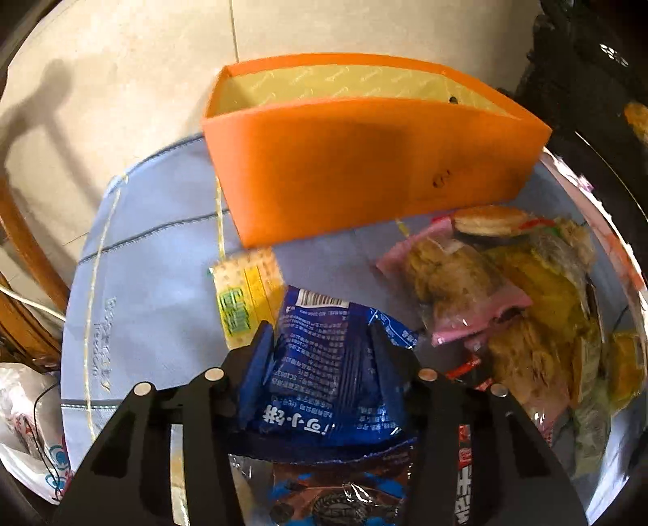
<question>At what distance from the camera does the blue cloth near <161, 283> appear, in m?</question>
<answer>0.174</answer>
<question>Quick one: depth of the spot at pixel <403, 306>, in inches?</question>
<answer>6.5</answer>
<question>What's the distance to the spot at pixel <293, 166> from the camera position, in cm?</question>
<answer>12.9</answer>
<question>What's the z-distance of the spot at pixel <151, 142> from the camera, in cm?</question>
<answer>24.7</answer>
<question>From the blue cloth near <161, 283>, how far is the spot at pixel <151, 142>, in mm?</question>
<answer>220</answer>
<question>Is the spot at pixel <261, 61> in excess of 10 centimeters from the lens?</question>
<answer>Yes.</answer>
